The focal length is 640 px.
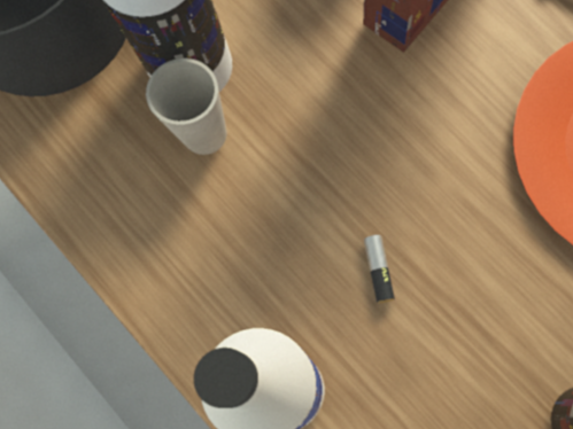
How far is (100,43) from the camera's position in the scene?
2.260ft

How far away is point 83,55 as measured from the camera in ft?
2.236

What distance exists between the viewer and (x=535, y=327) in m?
0.594

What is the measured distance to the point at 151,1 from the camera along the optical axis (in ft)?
1.755

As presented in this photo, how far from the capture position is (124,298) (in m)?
0.643

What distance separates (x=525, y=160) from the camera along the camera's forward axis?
0.630 metres

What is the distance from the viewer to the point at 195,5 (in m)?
0.571

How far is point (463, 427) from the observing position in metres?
0.574
